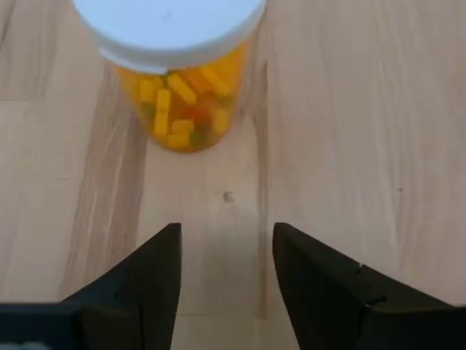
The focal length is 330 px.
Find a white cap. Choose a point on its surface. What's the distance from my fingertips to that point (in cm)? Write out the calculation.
Where the fingertips would meet: pixel (227, 235), depth ≈ 10.9 cm
White cap: pixel (163, 33), depth ≈ 7.0 cm
Forward = object depth − fingertip depth = 7.0 − 10.9 = -3.9 cm
Right of the fingertips ≈ -1.7 cm
Down from the fingertips ≈ -5.0 cm
Straight-line distance = √(forward² + right² + down²) = √((-3.9)² + (-1.7)² + (-5.0)²) = 6.6 cm
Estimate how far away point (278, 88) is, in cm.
13.9
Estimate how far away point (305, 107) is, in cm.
13.6
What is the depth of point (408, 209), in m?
0.122
